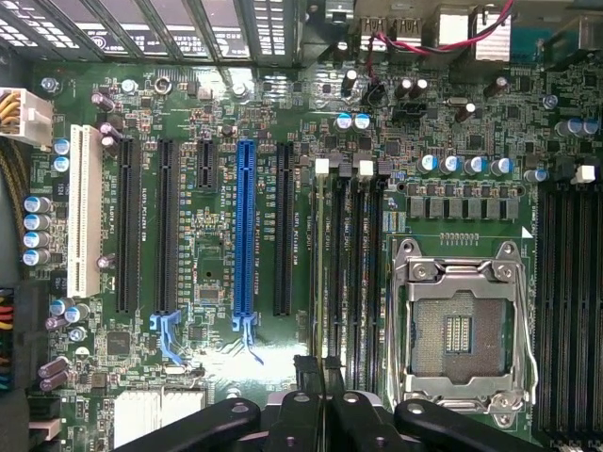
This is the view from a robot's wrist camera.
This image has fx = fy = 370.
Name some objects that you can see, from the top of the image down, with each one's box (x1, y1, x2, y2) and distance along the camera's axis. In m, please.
green computer motherboard: [34, 64, 601, 452], 0.201 m
white power connector: [0, 87, 54, 148], 0.178 m
silver CPU socket: [385, 238, 538, 428], 0.204 m
silver heatsink: [114, 390, 206, 448], 0.192 m

